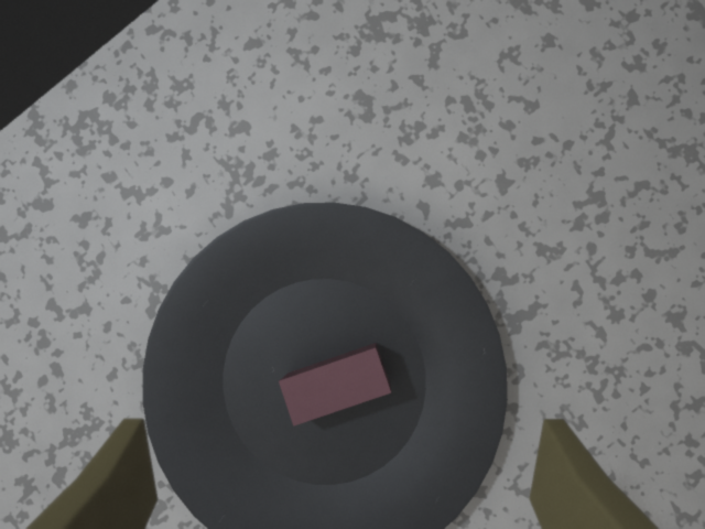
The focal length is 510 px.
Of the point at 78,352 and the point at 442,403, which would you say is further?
the point at 78,352

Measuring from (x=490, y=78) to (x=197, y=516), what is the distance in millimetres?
394

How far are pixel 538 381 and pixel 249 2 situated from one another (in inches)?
14.58

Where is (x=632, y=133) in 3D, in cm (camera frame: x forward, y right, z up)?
(38.7, 21.2, 9.9)

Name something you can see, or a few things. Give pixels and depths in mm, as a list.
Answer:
- plate [305, 316]: 391 mm
- block [335, 384]: 353 mm

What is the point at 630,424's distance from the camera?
1.238ft

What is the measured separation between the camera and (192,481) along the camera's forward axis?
378mm

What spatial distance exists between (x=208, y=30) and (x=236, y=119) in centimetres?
7.7

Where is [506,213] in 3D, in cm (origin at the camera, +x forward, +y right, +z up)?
(39.0, 11.7, 3.9)

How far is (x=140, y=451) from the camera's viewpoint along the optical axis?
110 mm

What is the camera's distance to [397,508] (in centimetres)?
37.2

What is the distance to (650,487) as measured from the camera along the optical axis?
374 millimetres

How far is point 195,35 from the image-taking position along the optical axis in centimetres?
41.1

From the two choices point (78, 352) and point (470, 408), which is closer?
point (470, 408)

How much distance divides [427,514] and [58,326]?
31.6cm

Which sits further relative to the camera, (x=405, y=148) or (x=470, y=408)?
(x=405, y=148)

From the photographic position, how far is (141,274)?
0.40 meters

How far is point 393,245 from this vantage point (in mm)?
379
